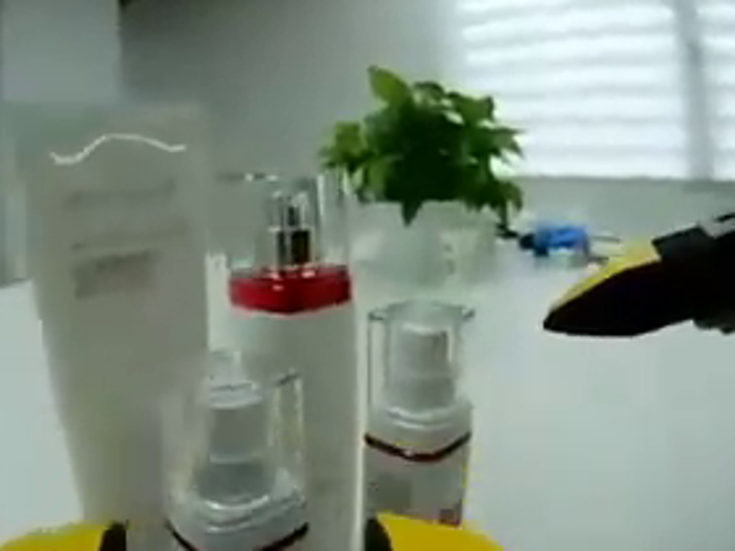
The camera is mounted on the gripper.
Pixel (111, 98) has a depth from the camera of 2.669 meters.
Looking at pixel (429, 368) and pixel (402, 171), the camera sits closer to pixel (429, 368).
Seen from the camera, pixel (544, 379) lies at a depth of 0.455 meters.
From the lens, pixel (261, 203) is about 0.195 meters away.
